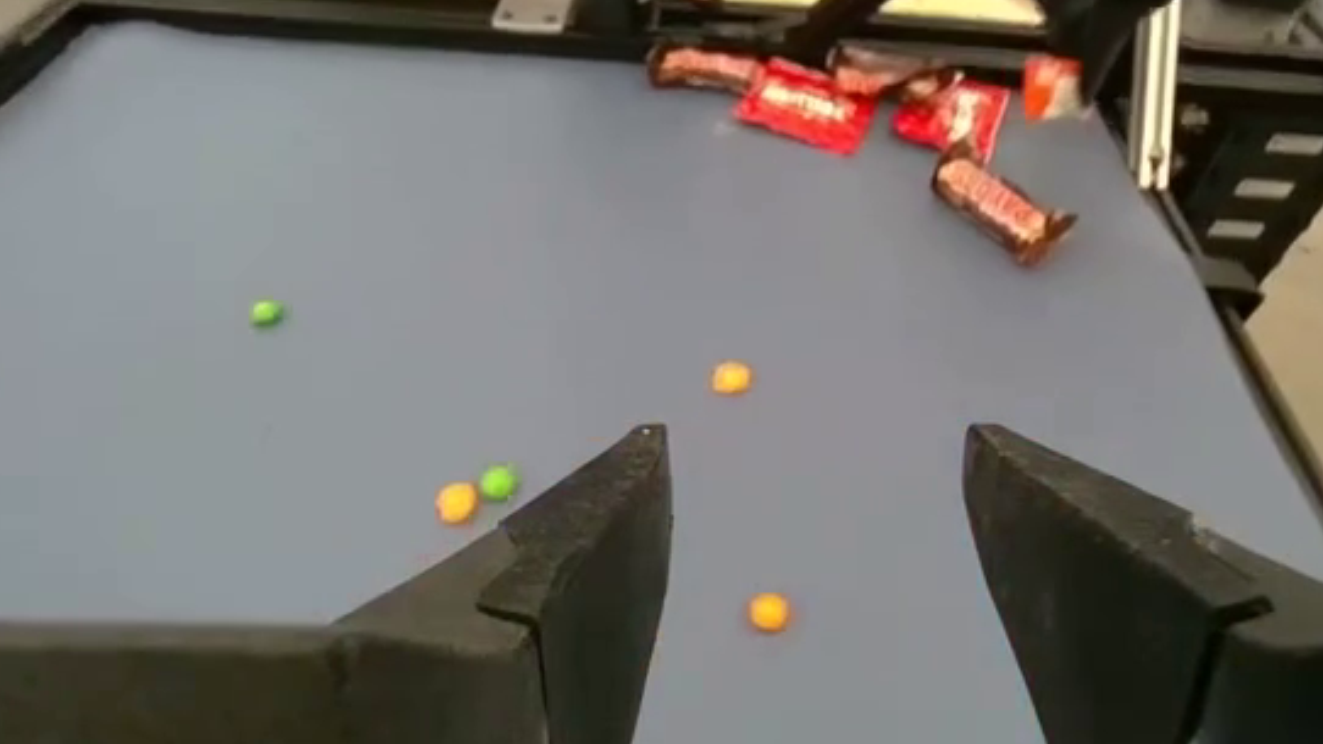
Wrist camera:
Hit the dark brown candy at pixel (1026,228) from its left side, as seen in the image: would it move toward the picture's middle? no
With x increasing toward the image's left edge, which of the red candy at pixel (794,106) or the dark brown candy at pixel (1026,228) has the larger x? the red candy
